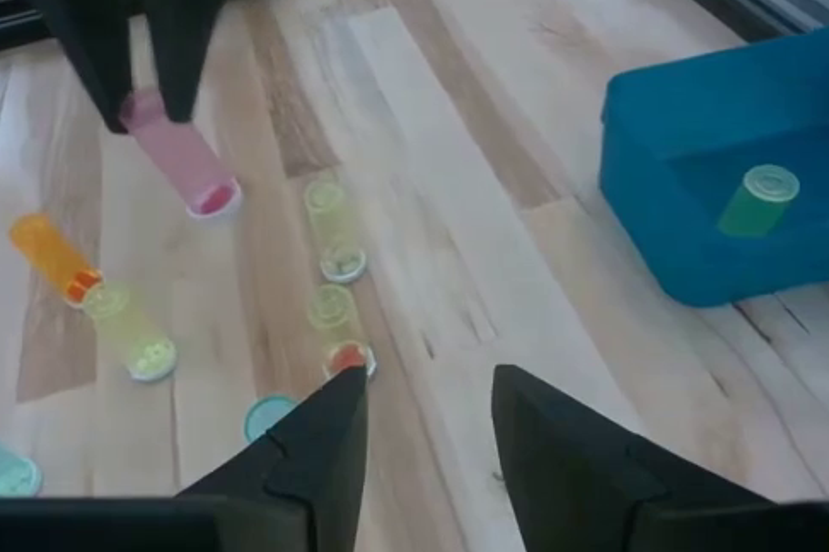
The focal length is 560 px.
If the pink bottle at pixel (174, 143) were slid sideways to the nearer side edge of the photo, which edge would it reach, left or right?
left

For someone behind the camera facing the same way, is the pale yellow bottle at pixel (128, 333) on their right-hand side?
no

For a narrow frame that holds only half the photo, left or right, which half should go in so the pink bottle at pixel (174, 143) is excluded?
right

Which of the pale yellow bottle at pixel (128, 333) or the pink bottle at pixel (174, 143) would a wiper moving downward from the image's top border reach sooner?
the pink bottle

